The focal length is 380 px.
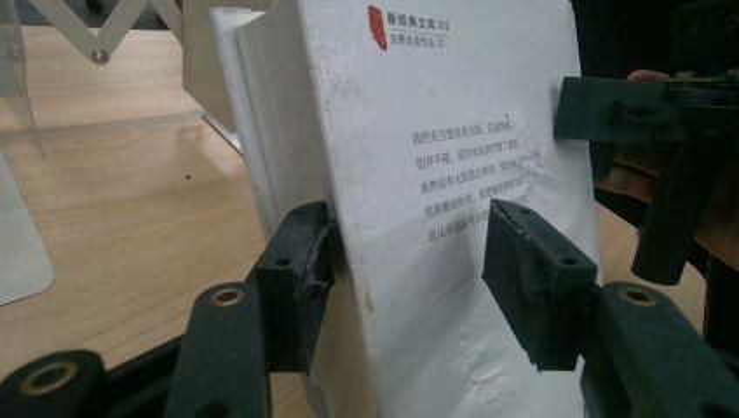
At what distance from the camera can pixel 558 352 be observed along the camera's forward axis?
74 mm

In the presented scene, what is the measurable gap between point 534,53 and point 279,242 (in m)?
0.125

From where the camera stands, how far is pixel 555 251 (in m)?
0.072

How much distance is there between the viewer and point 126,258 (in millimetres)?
208

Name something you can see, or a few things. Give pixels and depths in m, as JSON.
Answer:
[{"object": "book", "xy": [454, 131], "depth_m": 0.102}]

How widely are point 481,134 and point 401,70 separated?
0.036m

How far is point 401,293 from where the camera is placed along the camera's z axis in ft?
0.307

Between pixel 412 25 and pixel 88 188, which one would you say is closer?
pixel 412 25

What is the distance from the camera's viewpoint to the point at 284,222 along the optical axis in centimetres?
8.4

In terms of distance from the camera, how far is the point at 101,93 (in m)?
0.310

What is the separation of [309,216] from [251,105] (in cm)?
4.1

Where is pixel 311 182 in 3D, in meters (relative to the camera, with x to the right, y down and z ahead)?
(-0.014, -0.007, 0.091)

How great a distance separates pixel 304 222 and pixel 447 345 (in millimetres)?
55

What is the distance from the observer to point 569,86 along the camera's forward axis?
0.476 ft

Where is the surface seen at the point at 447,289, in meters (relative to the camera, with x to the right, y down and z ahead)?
(0.021, 0.022, 0.104)

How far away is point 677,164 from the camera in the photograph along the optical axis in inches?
7.62

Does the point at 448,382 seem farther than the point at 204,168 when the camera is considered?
No

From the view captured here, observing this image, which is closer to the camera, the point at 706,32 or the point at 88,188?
the point at 706,32
